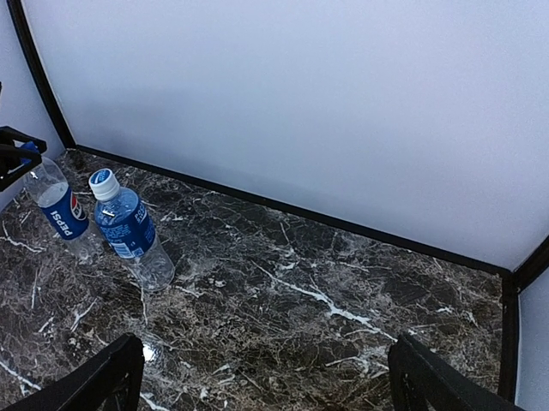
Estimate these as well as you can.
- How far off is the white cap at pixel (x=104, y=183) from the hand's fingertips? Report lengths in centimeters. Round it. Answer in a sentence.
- The separation between the fingertips and the white cap at pixel (x=104, y=183) measures 27 centimeters.
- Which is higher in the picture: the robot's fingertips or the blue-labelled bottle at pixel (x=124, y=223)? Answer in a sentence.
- In the picture, the blue-labelled bottle at pixel (x=124, y=223) appears higher than the robot's fingertips.
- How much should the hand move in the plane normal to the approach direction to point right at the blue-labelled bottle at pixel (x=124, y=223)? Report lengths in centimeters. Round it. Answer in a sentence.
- The sideways and vertical offset from the gripper's axis to the blue-labelled bottle at pixel (x=124, y=223) is 16 centimeters to the left and 6 centimeters down.
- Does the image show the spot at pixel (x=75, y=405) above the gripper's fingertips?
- No.
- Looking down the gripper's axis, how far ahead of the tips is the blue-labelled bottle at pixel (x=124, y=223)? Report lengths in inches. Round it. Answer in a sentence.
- The blue-labelled bottle at pixel (x=124, y=223) lies ahead of the gripper tips, along the gripper axis, by 8 inches.
